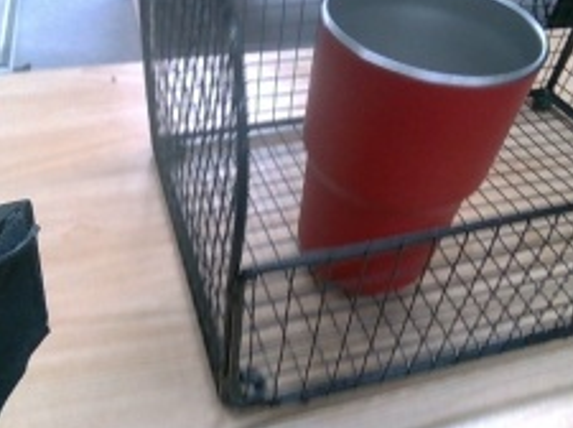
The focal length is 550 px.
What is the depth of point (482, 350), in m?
0.267
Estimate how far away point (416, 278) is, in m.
0.281
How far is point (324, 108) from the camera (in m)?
0.216
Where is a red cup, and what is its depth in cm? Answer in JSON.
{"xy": [429, 54], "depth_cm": 25.4}
